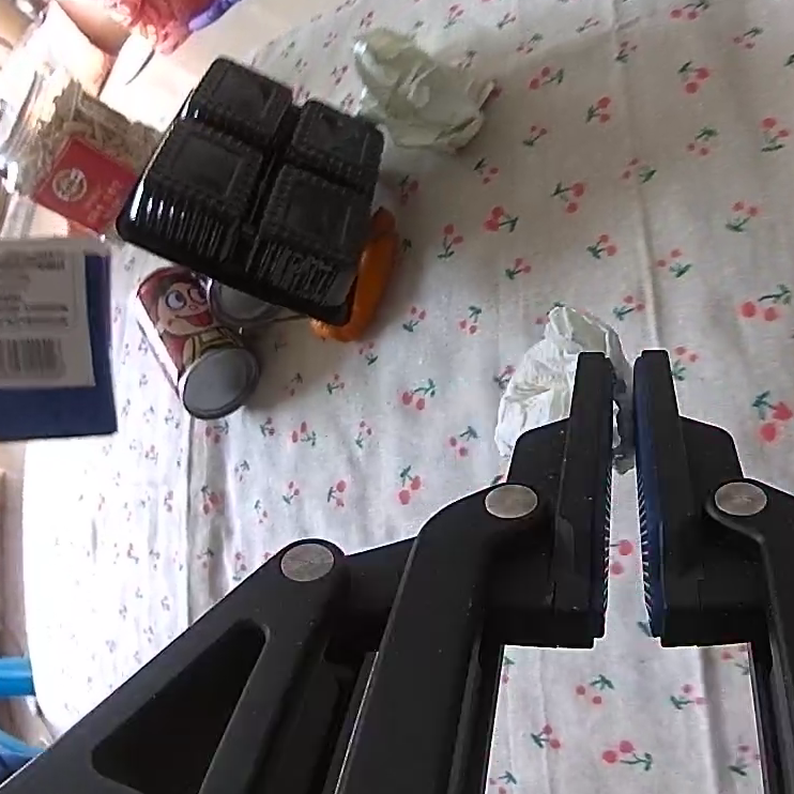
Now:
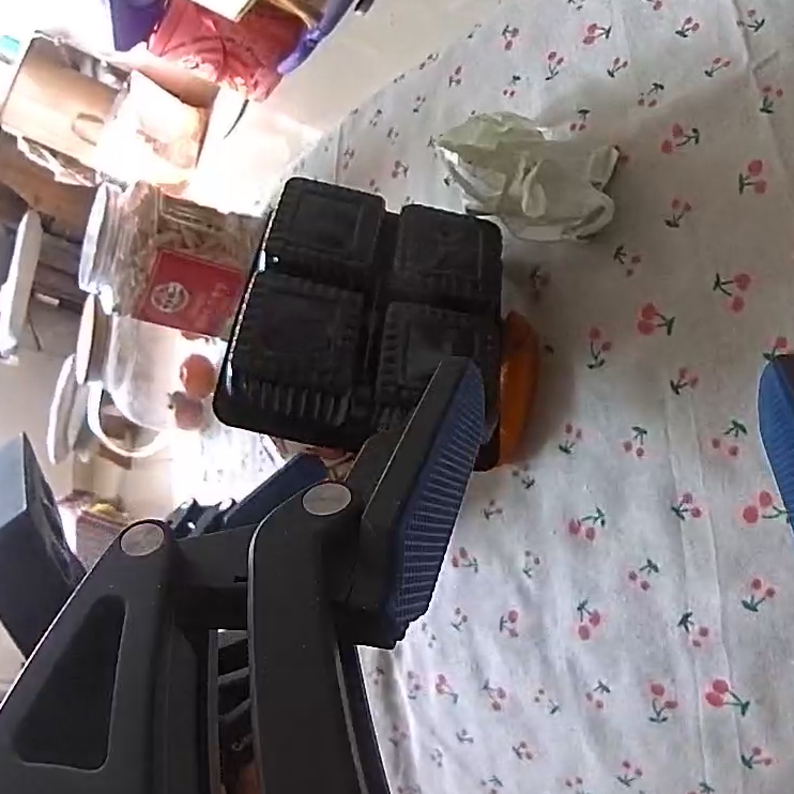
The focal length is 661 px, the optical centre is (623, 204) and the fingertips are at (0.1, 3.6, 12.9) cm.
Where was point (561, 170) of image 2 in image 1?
[446, 80]
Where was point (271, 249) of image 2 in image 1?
[193, 106]
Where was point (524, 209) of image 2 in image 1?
[410, 102]
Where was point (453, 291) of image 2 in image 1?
[337, 169]
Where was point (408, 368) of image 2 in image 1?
[290, 216]
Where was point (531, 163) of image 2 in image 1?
[422, 69]
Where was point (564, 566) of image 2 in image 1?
[393, 436]
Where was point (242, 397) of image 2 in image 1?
[143, 221]
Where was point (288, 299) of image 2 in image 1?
[201, 142]
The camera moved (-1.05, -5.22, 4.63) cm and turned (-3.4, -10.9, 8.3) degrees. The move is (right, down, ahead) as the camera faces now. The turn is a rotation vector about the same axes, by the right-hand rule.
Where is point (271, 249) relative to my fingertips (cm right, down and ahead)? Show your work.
Match in image 1: (193, 106)
Lens distortion: too large to triangulate
Depth ≈ 23.1 cm
Right of the camera ≈ -13.7 cm
Down from the camera ≈ 1.8 cm
From the fingertips = (right, down, depth) − fingertips = (-13.7, 1.8, 23.1) − (0.1, 3.6, 12.9) = (-13.8, -1.8, 10.2) cm
Between the fingers? no
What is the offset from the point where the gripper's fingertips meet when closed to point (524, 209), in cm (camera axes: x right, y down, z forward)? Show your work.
Match in image 1: (410, 102)
Lens distortion: small
Without the rotation = (410, 102) rotated by (3.4, 10.9, -8.3) degrees = (526, 89)
Parallax in y = 89 − 209 = -120 px
Pixels from centre = 89 − 204 = -115 px
Depth = (focal length × move down − pixels from centre × move ahead) ÷ parallax = (661 × (-5.22) − (-115) × 4.63) ÷ (-120) = (-3450.42 − (-532.45)) ÷ (-120) = -2917.97 ÷ (-120) = 24.3 cm
Right of the camera = (x − centre x) × depth ÷ focal length = (524 − 623) × 24.3 ÷ 661 = -3.6 cm
Down from the camera = (y − centre y) × depth ÷ focal length = (209 − 204) × 24.3 ÷ 661 = 0.2 cm
From the fingertips = (right, down, depth) − fingertips = (-3.6, 0.2, 24.3) − (0.1, 3.6, 12.9) = (-3.7, -3.4, 11.4) cm
Between the fingers? no
